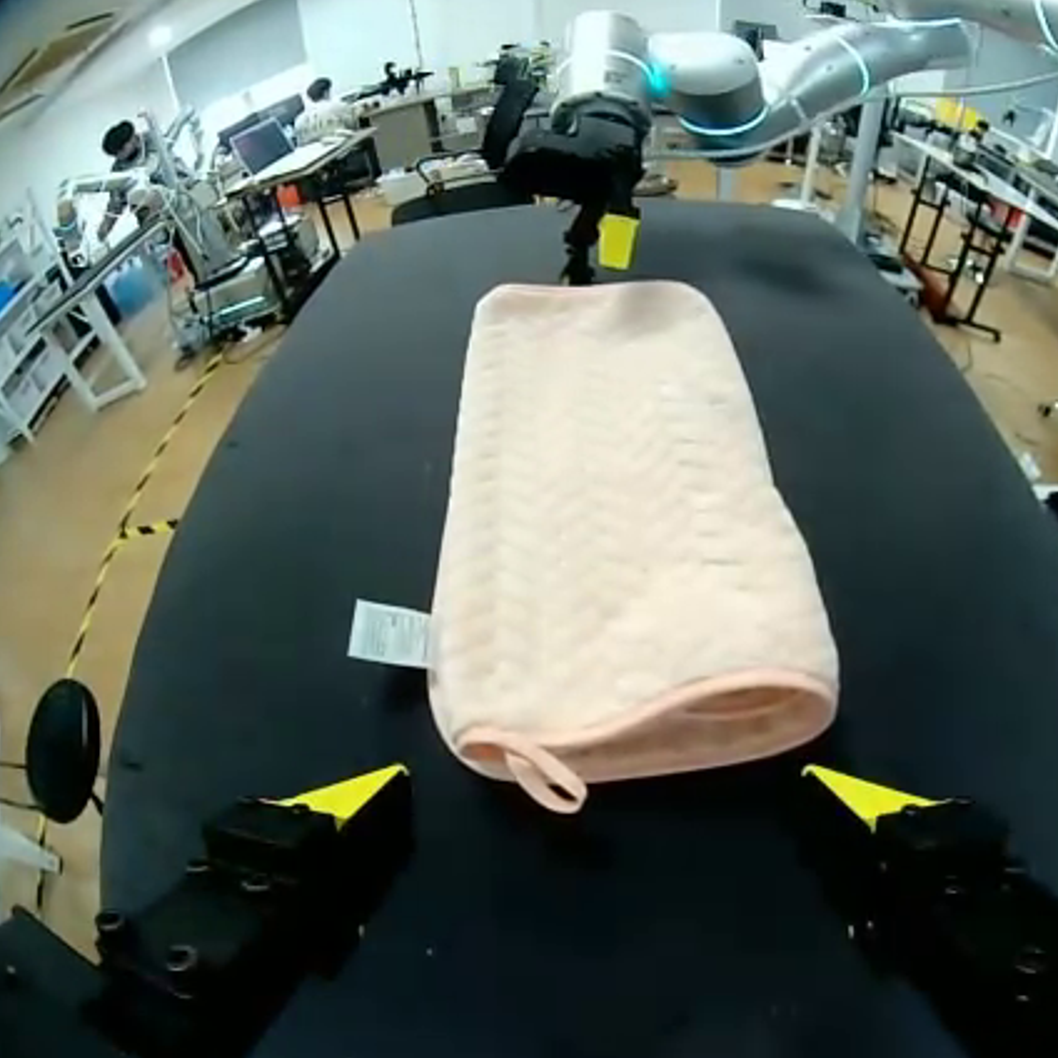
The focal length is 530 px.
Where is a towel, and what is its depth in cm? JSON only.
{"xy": [627, 507], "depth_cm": 25.7}
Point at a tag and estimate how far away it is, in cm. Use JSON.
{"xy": [388, 635], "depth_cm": 24.1}
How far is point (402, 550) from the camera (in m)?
0.293
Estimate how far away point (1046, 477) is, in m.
1.219
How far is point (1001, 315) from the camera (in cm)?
175.8
